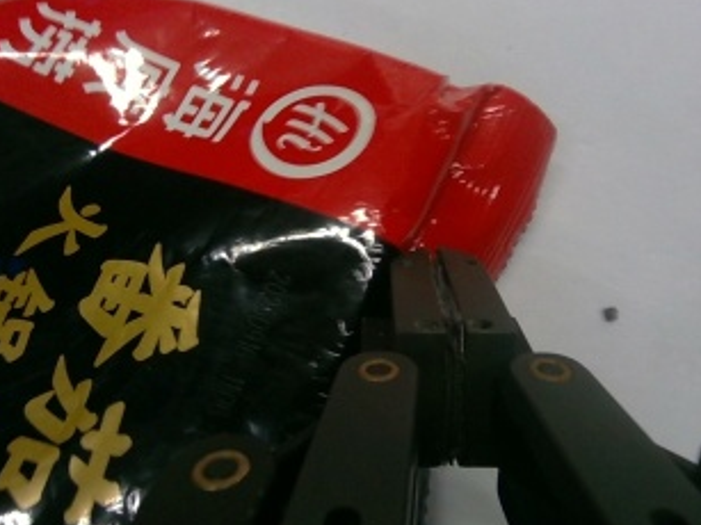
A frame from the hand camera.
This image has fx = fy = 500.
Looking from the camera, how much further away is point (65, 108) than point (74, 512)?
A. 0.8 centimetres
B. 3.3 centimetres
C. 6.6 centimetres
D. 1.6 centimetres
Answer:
B
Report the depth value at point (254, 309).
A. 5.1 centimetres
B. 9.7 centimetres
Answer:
B
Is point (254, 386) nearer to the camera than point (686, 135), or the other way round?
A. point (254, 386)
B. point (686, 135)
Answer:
A
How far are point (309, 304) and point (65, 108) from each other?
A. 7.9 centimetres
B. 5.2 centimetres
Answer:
A
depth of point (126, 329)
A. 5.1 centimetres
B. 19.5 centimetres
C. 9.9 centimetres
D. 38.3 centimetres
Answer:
C
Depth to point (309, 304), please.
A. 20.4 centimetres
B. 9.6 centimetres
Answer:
B
